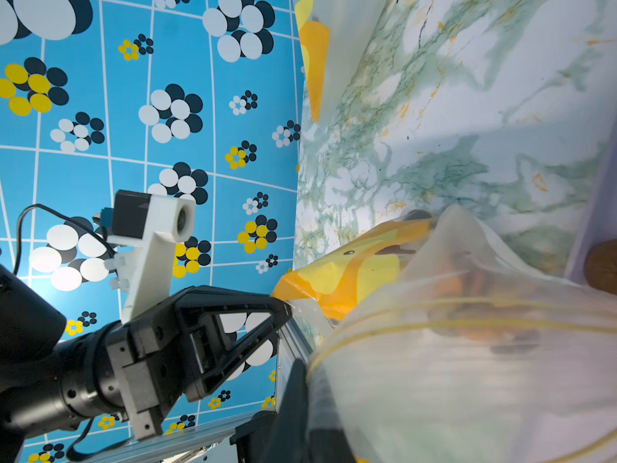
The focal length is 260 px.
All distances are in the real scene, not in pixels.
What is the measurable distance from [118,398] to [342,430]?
186mm

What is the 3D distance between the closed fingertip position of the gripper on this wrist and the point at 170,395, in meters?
0.122

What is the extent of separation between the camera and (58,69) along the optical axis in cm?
42.1

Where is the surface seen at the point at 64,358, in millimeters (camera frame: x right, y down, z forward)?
(-173, 84, 177)

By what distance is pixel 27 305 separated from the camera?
0.161 metres

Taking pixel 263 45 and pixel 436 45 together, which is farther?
pixel 263 45

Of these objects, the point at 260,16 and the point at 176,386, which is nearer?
the point at 176,386

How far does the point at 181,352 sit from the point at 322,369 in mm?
142

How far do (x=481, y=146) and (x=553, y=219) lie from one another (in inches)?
2.73

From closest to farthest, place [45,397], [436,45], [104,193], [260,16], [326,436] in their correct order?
[326,436] → [45,397] → [436,45] → [104,193] → [260,16]

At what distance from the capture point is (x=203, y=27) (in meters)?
0.496

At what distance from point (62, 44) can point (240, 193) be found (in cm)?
38.1

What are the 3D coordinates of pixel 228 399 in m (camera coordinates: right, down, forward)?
(-0.216, 0.423, 0.695)

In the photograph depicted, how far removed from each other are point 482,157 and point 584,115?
5.8 cm

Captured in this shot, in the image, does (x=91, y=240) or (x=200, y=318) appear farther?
(x=91, y=240)

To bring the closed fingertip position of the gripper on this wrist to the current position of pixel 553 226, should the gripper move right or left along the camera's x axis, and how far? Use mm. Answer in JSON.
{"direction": "right", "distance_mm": 151}

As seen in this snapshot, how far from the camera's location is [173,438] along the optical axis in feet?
2.106

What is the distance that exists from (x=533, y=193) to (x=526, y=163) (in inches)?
0.76

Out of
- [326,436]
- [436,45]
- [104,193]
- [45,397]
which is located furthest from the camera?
[104,193]

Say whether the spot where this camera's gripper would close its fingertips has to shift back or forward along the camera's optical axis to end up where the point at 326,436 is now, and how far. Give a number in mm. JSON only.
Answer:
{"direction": "back", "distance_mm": 34}

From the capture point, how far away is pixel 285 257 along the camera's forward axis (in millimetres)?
667

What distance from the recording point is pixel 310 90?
306 mm

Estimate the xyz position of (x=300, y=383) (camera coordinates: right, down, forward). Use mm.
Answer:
(-2, 41, 76)

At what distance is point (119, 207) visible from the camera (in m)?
0.175

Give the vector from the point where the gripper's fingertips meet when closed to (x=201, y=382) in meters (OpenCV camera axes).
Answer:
(-0.072, 0.050, 0.083)

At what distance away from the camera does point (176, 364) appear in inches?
6.85

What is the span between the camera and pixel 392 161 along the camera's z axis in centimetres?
29.2
